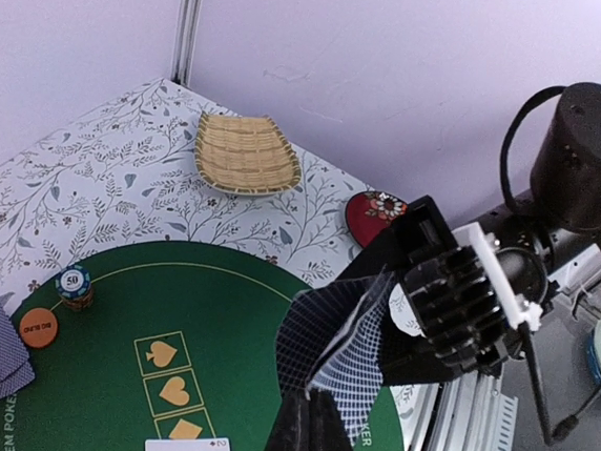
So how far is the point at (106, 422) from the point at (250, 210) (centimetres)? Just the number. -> 34.8
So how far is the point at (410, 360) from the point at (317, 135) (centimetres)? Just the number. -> 60.4
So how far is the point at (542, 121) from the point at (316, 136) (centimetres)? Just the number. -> 43.9
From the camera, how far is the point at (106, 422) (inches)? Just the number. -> 11.2
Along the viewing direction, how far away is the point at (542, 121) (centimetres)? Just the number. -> 49.1
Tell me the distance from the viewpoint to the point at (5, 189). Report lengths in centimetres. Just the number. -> 41.0
